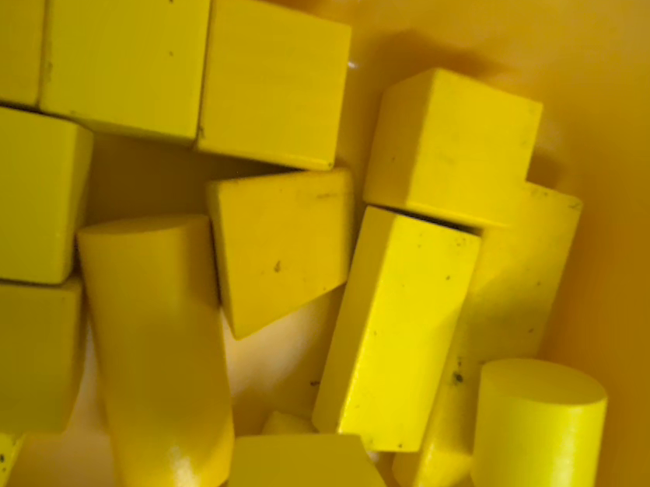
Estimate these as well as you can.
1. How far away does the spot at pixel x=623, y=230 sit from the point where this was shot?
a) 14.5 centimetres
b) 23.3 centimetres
a) 14.5 centimetres
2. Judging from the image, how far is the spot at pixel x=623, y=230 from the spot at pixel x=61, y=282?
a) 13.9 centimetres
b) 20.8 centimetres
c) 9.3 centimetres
a) 13.9 centimetres
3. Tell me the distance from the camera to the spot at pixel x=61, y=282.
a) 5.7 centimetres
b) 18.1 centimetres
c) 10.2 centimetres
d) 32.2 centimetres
c) 10.2 centimetres
